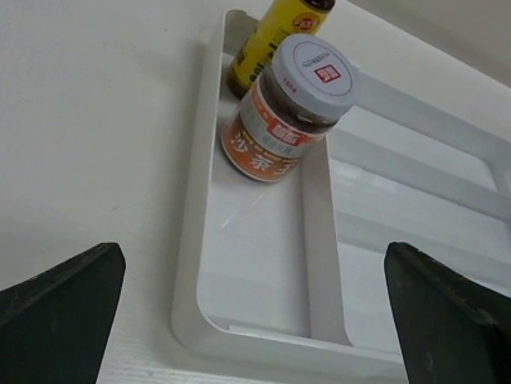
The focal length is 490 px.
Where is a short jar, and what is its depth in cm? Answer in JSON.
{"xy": [308, 86], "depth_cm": 29.7}
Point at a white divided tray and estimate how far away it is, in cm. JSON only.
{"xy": [281, 286], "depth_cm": 33.1}
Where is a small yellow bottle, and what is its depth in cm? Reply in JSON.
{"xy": [303, 4], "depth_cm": 33.2}
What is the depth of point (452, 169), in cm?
51.1
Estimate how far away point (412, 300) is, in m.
0.123
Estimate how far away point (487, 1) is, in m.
0.627
